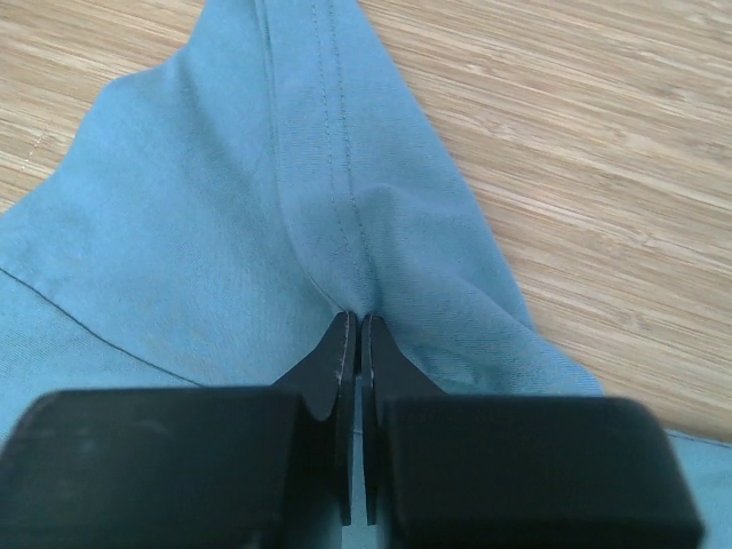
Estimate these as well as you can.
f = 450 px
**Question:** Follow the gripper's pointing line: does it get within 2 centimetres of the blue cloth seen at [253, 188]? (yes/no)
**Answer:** no

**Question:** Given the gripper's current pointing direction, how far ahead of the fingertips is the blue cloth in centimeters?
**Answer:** 4.2 centimetres

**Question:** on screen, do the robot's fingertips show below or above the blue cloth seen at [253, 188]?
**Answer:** below

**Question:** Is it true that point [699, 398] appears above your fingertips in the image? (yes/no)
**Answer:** no

